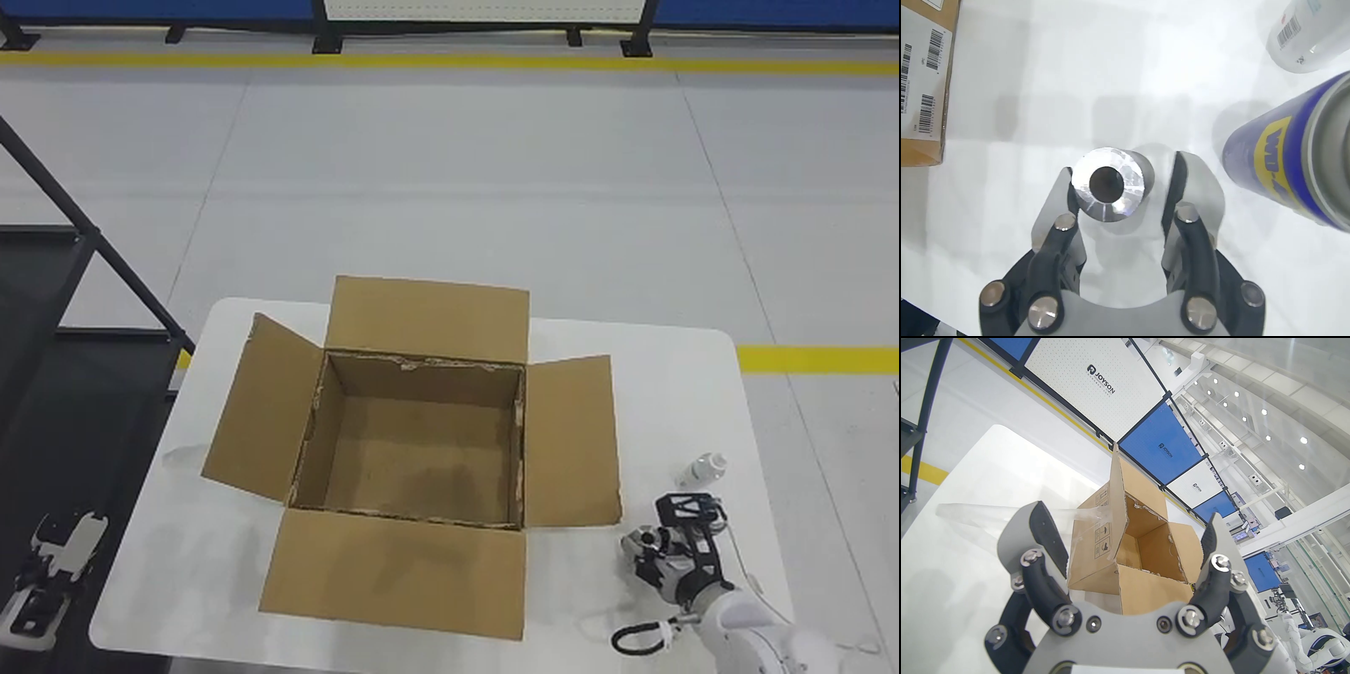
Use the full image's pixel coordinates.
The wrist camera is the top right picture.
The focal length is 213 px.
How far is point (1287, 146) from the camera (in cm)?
6.2
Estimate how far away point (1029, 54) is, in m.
0.168
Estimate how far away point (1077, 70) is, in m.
0.160
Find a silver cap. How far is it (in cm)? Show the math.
Location: (1112, 190)
Opposite edges: (1081, 158), (1139, 204)
Size in pixels = sqrt((1139 - 1081)**2 + (204 - 158)**2) = 74 px
Physical size ~ 3.4 cm
Distance from the camera = focal length * physical size / size in pixels = 213 * 3.4 / 74 = 9.8 cm
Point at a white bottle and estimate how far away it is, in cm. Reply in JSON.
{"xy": [1324, 11], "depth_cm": 8.2}
